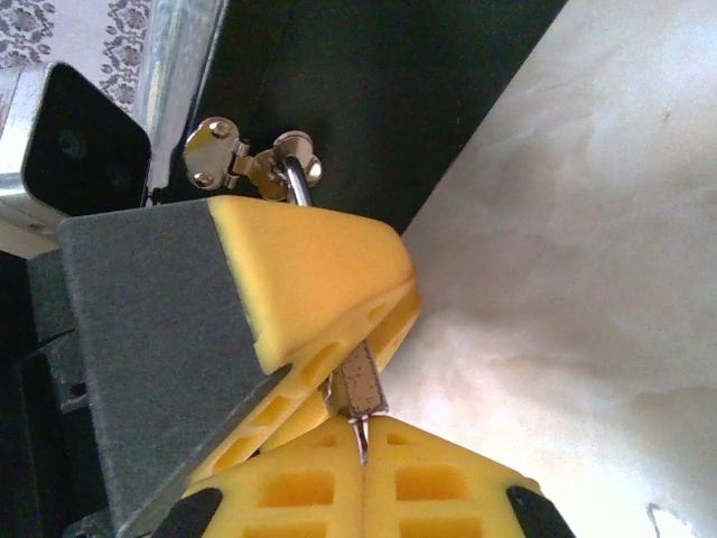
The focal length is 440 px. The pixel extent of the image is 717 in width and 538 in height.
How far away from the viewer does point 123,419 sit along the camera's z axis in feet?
0.237

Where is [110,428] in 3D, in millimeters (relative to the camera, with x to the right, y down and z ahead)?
(-41, 26, 72)

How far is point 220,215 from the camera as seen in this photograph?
8.0cm

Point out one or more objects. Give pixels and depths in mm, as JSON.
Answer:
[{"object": "padlock", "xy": [295, 185], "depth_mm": 114}, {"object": "key", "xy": [360, 392], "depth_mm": 89}]

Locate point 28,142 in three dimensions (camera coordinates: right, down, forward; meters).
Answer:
(-0.081, -0.032, 0.108)

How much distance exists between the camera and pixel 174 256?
0.261 feet

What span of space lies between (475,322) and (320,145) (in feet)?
0.232

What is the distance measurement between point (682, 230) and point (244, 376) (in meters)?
0.093

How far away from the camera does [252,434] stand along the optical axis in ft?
0.269

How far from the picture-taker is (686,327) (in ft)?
0.294

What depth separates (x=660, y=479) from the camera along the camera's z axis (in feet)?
0.298

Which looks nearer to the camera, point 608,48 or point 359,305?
point 359,305

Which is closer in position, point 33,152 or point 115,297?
point 115,297

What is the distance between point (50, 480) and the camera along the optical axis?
0.080 m

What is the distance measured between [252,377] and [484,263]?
3.47 inches

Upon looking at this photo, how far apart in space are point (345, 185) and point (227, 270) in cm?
7.5

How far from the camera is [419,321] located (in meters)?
0.159

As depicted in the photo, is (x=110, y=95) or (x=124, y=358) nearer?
(x=124, y=358)
